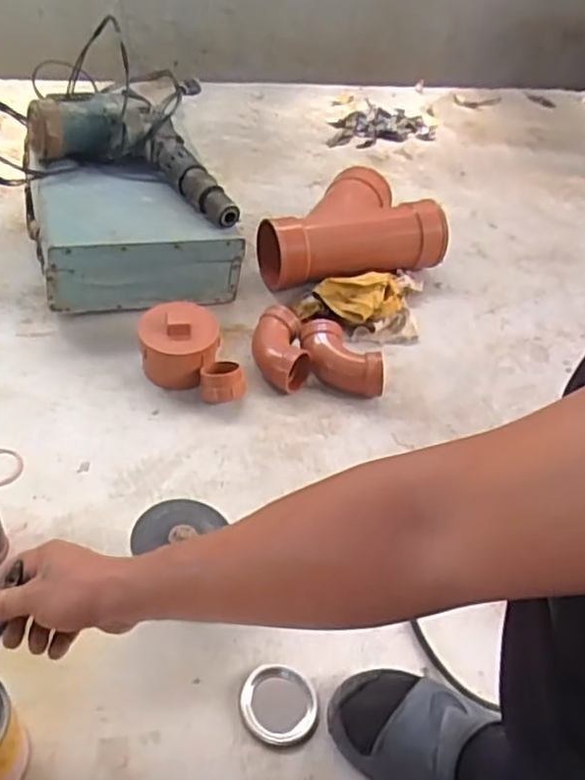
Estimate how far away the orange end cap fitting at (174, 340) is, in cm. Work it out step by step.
Opposite edges: (179, 301), (179, 390)
True span ≈ 12.5 cm
Span in pixels = 390 - 301 = 89 px
Focal length ≈ 680 px
Depth = focal length × true span / span in pixels = 680 × 12.5 / 89 = 95.5 cm
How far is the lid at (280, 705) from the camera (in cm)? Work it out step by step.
Opposite edges: (278, 664), (278, 748)
True span ≈ 8.1 cm
Span in pixels = 748 - 664 = 84 px
Depth = focal length × true span / span in pixels = 680 × 8.1 / 84 = 65.6 cm
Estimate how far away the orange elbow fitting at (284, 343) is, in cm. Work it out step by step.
Opposite edges: (270, 306), (291, 393)
True span ≈ 12.9 cm
Span in pixels = √((291 - 270)² + (393 - 306)²) = 89 px
Depth = focal length × true span / span in pixels = 680 × 12.9 / 89 = 98.6 cm
